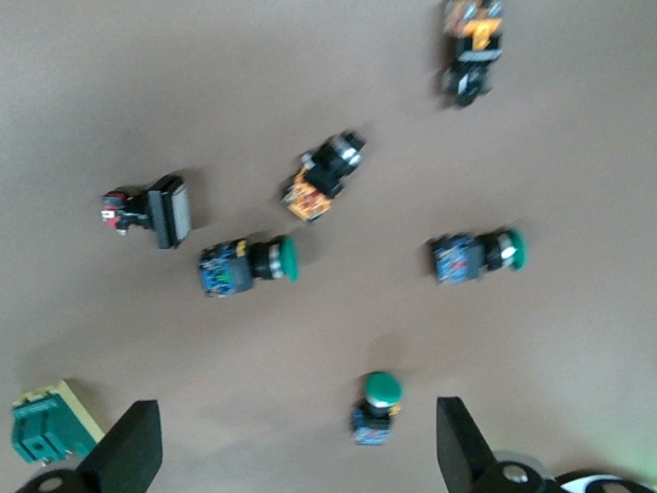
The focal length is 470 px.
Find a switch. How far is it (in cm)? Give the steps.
Location: (50, 423)
Endpoints: (24, 394), (70, 456)
Span in the image = sqrt((70 - 24)^2 + (456 - 394)^2) = 77 px
Physical span ≈ 7.2 cm
Depth = focal length * physical span / span in the image = 470 * 7.2 / 77 = 43.9 cm
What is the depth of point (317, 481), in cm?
55.5
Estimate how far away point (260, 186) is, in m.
0.39
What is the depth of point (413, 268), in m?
0.44
